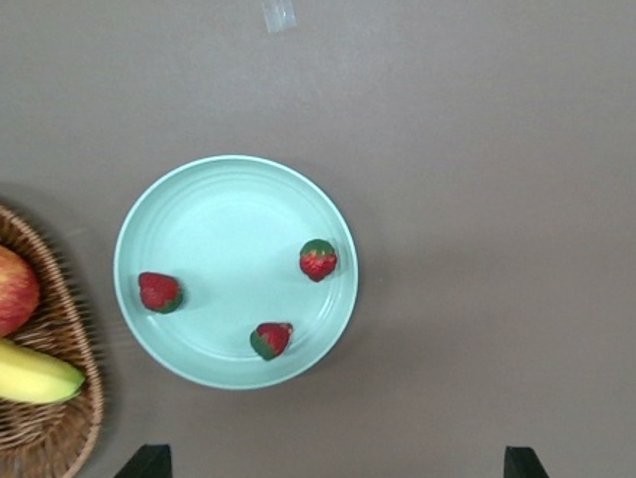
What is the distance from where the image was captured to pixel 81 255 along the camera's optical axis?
19.55 inches

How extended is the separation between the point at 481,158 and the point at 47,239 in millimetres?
376

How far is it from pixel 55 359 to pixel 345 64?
34.5cm

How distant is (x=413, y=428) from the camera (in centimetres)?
51.8

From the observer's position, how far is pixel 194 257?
0.492 m

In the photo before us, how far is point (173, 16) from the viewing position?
1.524 ft

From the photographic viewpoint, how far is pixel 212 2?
46.2 centimetres

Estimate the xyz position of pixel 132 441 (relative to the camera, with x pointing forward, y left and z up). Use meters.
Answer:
(0.522, 0.167, -0.183)

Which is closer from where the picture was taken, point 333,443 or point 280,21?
point 280,21

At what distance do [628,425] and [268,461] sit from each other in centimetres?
34.8

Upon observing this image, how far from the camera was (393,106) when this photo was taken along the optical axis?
1.551 ft

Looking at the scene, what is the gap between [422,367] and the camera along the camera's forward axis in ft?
1.668

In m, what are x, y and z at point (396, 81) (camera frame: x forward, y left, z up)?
(0.469, -0.066, 0.132)

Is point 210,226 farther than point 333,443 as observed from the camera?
No

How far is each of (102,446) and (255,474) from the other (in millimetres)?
140

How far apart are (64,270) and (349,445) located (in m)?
0.296

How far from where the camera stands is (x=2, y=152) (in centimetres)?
48.3

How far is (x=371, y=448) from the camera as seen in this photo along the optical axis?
0.521 metres

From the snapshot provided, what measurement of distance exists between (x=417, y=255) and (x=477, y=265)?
0.180 feet

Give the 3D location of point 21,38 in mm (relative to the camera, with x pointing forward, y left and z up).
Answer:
(469, 233, 159)

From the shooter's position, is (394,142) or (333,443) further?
(333,443)
